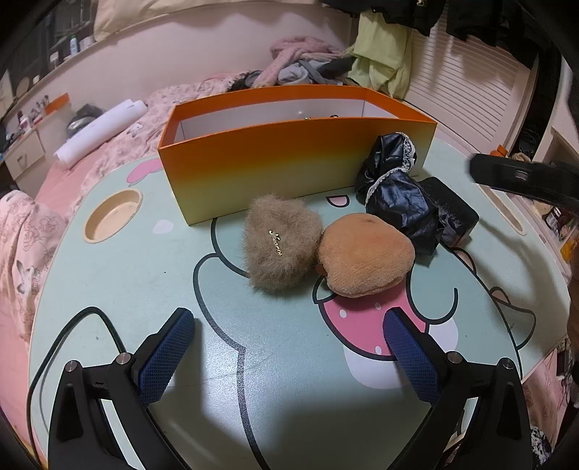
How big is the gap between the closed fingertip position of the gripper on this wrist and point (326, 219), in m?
0.068

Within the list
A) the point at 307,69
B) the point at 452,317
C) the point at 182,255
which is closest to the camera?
the point at 452,317

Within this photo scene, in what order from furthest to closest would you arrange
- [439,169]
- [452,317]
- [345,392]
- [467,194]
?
1. [439,169]
2. [467,194]
3. [452,317]
4. [345,392]

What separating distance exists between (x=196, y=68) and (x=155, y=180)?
123.1 centimetres

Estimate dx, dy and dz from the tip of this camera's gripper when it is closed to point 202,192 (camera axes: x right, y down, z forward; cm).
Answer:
(-5.7, -7.0, 0.6)

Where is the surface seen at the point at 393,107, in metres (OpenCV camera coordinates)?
(0.122, -0.162, 0.204)

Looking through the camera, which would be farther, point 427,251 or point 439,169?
point 439,169

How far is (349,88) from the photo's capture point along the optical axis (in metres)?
0.231

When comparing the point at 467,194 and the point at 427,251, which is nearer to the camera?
the point at 427,251

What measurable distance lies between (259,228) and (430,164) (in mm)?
250

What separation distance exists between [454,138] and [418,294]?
94.4 centimetres

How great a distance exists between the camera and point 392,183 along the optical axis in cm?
13.0

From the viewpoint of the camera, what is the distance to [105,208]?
0.185 m

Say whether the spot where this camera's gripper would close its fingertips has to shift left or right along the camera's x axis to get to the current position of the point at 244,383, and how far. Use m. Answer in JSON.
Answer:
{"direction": "left", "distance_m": 0.021}

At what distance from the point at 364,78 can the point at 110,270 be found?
1215 millimetres

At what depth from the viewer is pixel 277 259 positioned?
10.6 centimetres

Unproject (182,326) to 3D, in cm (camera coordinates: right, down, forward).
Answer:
(-5.1, 3.8, 9.3)

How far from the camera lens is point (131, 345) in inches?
3.81

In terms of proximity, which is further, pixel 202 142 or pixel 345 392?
pixel 202 142

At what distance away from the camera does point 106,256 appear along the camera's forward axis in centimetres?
13.7

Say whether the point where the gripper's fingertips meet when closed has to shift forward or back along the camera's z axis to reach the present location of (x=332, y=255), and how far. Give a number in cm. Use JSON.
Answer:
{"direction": "back", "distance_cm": 2.4}

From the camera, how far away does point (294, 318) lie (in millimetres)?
114

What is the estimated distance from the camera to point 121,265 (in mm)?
132

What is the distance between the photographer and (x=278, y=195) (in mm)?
165

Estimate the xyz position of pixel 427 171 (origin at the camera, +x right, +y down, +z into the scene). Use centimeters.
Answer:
(16.5, -8.9, 21.9)

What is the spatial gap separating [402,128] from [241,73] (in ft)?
3.537

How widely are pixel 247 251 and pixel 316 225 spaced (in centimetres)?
4.0
